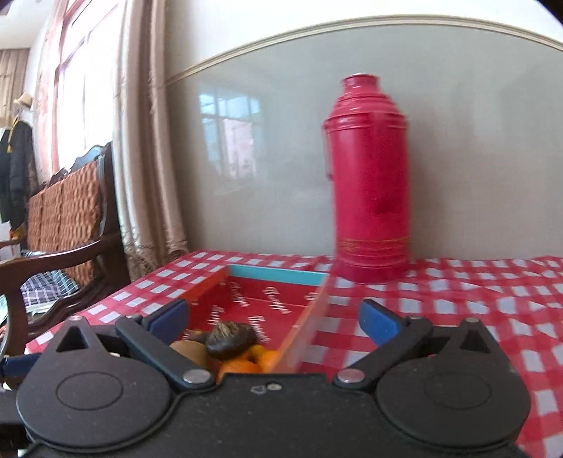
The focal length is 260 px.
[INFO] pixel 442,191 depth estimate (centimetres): 46.9
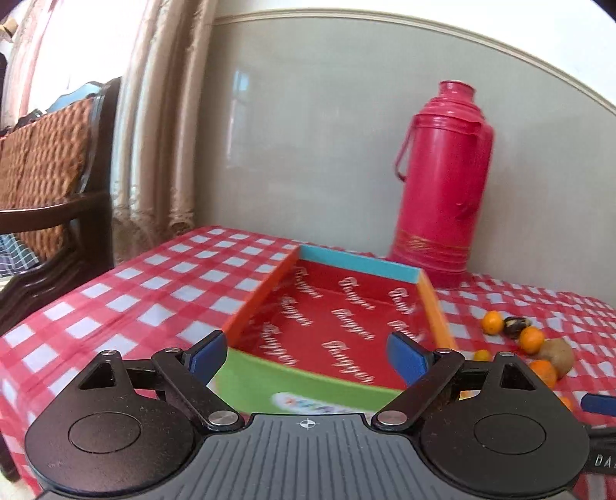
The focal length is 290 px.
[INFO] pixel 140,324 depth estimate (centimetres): 25.9
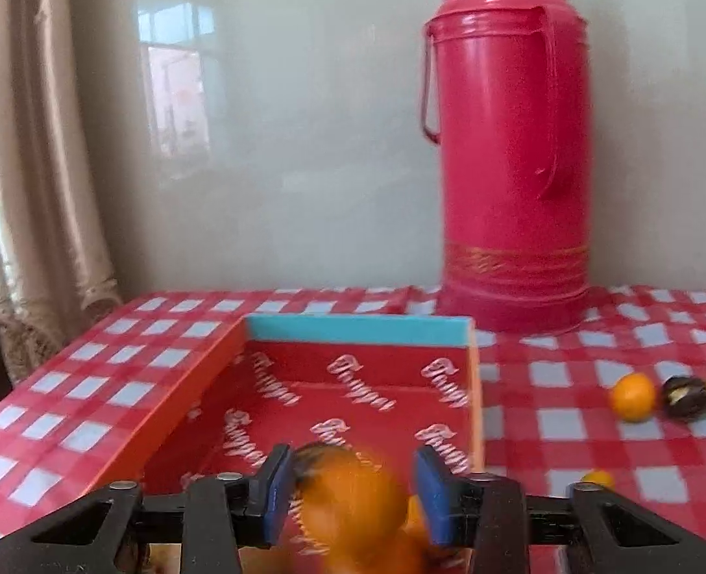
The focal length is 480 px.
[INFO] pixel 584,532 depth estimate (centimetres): 7.0
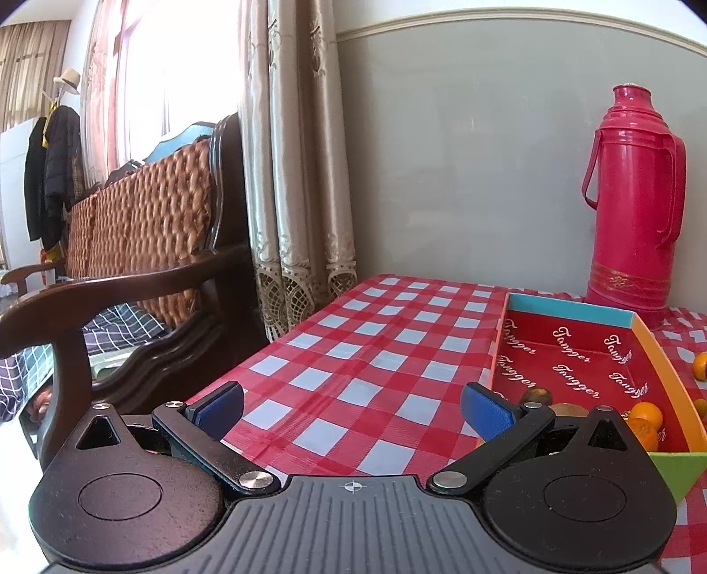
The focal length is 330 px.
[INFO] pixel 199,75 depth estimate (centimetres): 89.5
